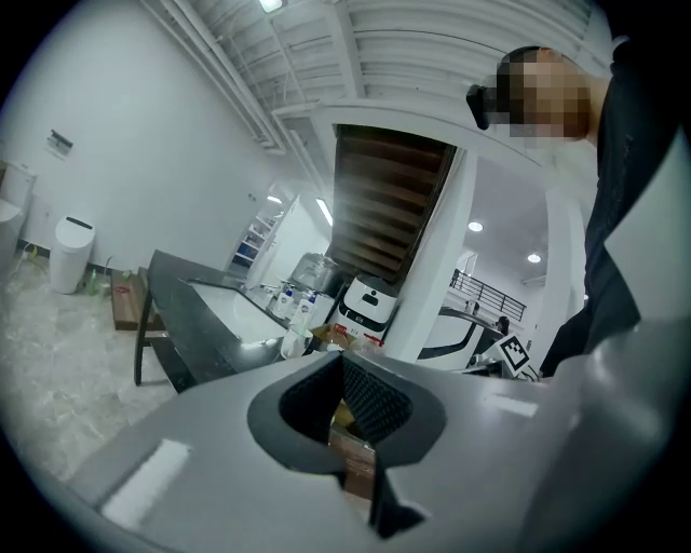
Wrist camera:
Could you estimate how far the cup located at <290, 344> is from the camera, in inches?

17.0

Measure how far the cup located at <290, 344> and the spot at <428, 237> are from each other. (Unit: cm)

220.0

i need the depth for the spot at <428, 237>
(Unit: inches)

81.1

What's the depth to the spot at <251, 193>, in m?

2.323

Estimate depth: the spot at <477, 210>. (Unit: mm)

3723

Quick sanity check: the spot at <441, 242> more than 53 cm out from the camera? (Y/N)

Y

